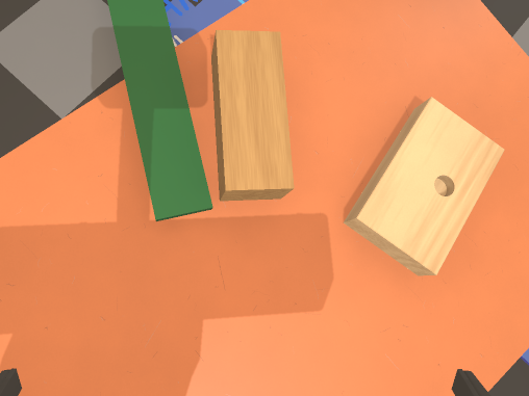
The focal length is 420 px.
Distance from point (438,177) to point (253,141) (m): 0.115
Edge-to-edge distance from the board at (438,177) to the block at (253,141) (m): 0.040
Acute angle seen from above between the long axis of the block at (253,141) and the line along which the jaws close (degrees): 86
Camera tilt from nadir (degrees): 17
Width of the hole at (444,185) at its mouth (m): 0.013
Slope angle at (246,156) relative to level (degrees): 0
